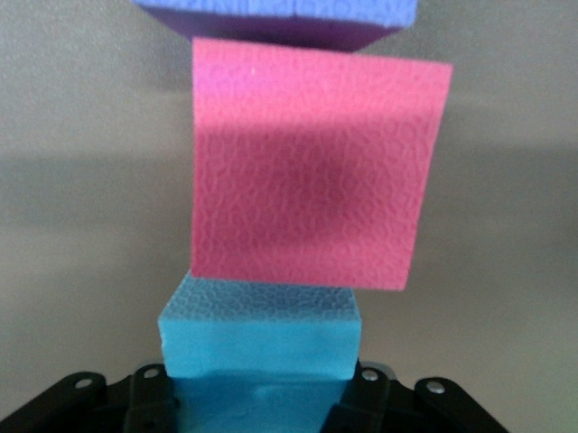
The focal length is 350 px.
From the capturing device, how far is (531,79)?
0.447 feet

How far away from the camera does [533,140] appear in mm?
144

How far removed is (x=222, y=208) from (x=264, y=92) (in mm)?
27

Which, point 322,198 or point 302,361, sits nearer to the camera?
point 322,198

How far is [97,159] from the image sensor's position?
5.45 inches

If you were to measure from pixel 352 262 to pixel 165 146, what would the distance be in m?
0.09

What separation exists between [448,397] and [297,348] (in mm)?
46

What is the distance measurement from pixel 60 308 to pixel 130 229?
0.05m

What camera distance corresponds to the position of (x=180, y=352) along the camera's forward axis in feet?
0.35

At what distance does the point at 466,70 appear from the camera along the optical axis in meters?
0.13

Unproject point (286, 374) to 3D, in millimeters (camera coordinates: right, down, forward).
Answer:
(-2, 48, 109)

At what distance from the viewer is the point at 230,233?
81 millimetres

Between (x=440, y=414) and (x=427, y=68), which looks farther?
(x=440, y=414)

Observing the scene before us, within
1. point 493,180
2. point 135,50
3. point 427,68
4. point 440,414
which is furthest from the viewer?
point 493,180

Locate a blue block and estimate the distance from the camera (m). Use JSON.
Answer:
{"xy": [263, 338], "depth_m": 0.105}

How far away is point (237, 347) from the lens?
0.349ft

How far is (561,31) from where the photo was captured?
0.429 ft

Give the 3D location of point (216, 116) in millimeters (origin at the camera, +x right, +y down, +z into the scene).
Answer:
(-16, -22, 73)
